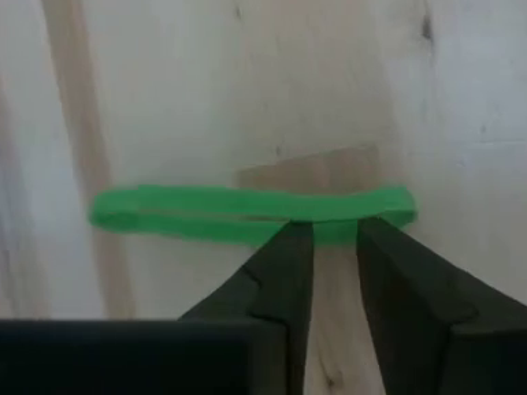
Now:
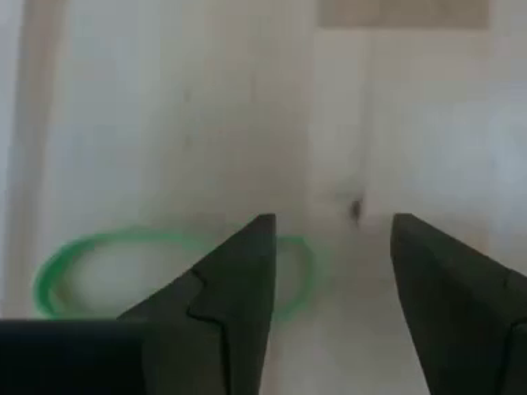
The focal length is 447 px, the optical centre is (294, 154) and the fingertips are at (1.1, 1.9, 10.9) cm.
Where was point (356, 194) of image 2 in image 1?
[423, 13]
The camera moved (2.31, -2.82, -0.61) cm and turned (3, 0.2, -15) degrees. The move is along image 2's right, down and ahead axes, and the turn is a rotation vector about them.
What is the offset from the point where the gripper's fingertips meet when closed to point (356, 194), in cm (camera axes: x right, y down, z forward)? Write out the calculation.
Match in image 1: (423, 13)
Lens distortion: small
With the camera's turn undone = (423, 13) rotated by (-3, -0.2, 15) degrees = (448, 75)
Parallax in y = 75 - 194 = -119 px
Pixels from centre = 75 - 154 = -79 px
Depth = (focal length * move down - pixels from centre * move ahead) / parallax = (447 * (-2.82) - (-79) * (-0.61)) / (-119) = (-1260.54 - 48.19) / (-119) = -1308.73 / (-119) = 11.0 cm
Right of the camera = (x - centre x) * depth / focal length = (356 - 294) * 11.0 / 447 = 1.5 cm
Down from the camera = (y - centre y) * depth / focal length = (194 - 154) * 11.0 / 447 = 1.0 cm
From the fingertips = (right, down, depth) - fingertips = (1.5, 1.0, 11.0) - (1.1, 1.9, 10.9) = (0.4, -0.9, 0.1) cm
Between the fingers? yes
